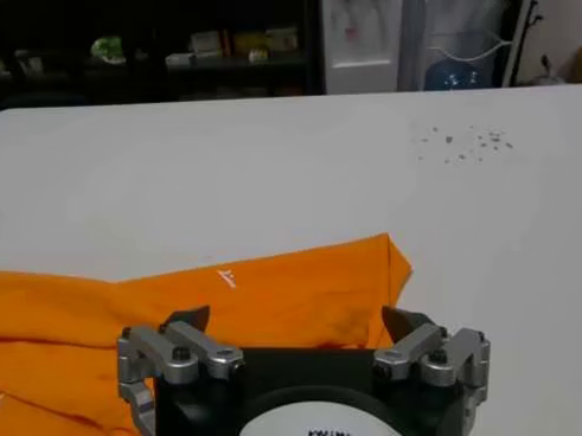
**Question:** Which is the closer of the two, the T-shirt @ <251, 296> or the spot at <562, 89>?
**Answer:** The T-shirt @ <251, 296>.

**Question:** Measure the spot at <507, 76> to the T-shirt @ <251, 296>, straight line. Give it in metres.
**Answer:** 1.70 m.

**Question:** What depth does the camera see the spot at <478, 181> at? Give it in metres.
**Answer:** 0.44 m.

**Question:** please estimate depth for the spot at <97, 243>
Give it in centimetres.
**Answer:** 43 cm.

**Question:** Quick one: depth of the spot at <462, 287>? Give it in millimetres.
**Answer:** 338 mm.

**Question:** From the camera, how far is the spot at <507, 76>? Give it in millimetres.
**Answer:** 1615 mm.

